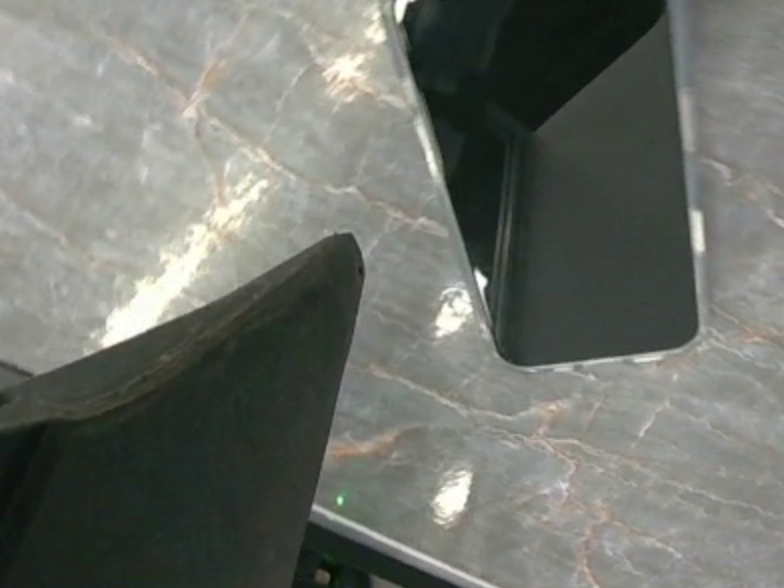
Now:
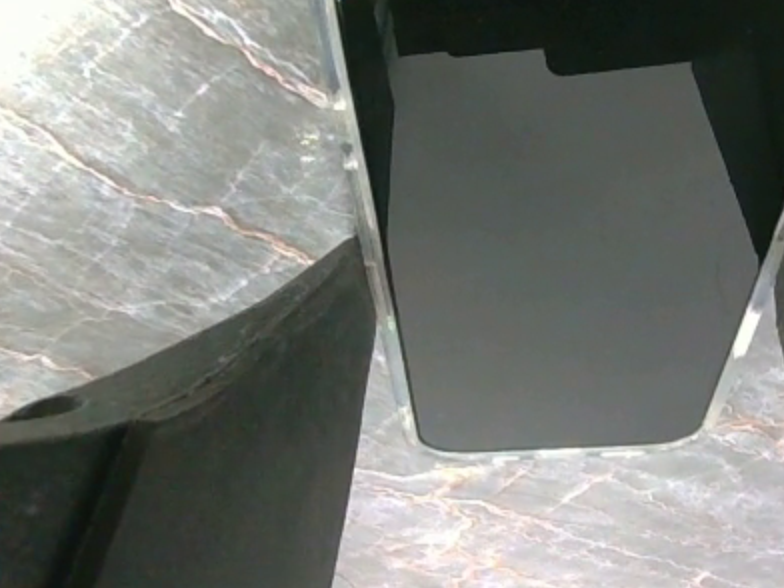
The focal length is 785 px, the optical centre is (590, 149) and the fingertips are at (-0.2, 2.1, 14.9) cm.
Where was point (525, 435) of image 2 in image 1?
[580, 348]
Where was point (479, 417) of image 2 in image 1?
[542, 332]
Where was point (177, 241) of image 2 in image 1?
[333, 215]
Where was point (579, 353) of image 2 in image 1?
[593, 263]
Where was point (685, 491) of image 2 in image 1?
[735, 416]
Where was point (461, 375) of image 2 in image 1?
[518, 297]
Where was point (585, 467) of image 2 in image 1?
[644, 393]
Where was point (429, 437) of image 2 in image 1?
[506, 353]
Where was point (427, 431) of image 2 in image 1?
[504, 349]
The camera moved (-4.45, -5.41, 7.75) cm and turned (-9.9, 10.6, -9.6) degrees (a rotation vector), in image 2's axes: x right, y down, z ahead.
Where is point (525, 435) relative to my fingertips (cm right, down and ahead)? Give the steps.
Same point in image 1: (580, 348)
Lens distortion: small
Without the rotation = (580, 348) rotated by (9.9, -10.6, 9.6) degrees = (413, 195)
Shift in y = 195 - 435 = -240 px
Pixels from centre = 195 - 149 = 46 px
Depth = (focal length * move down - pixels from centre * move ahead) / shift = (785 * (-5.41) - 46 * 7.75) / (-240) = (-4246.85 - 356.5) / (-240) = -4603.35 / (-240) = 19.2 cm
Right of the camera = (x - centre x) * depth / focal length = (525 - 590) * 19.2 / 785 = -1.6 cm
Down from the camera = (y - centre y) * depth / focal length = (435 - 149) * 19.2 / 785 = 7.0 cm
From the fingertips = (right, down, depth) - fingertips = (-1.6, 7.0, 19.2) - (-0.2, 2.1, 14.9) = (-1.4, 4.9, 4.3) cm
Would closing now pinch that exact spot? no
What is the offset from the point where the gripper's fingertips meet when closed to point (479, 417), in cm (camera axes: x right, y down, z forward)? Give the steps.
Same point in image 1: (542, 332)
Lens distortion: small
Without the rotation = (542, 332) rotated by (9.9, -10.6, 9.6) degrees = (377, 174)
Shift in y = 174 - 417 = -243 px
Pixels from centre = 174 - 149 = 25 px
Depth = (focal length * move down - pixels from centre * move ahead) / shift = (785 * (-5.41) - 25 * 7.75) / (-243) = (-4246.85 - 193.75) / (-243) = -4440.6 / (-243) = 18.3 cm
Right of the camera = (x - centre x) * depth / focal length = (479 - 590) * 18.3 / 785 = -2.6 cm
Down from the camera = (y - centre y) * depth / focal length = (417 - 149) * 18.3 / 785 = 6.2 cm
From the fingertips = (right, down, depth) - fingertips = (-2.6, 6.2, 18.3) - (-0.2, 2.1, 14.9) = (-2.4, 4.1, 3.4) cm
Would closing now pinch that exact spot? no
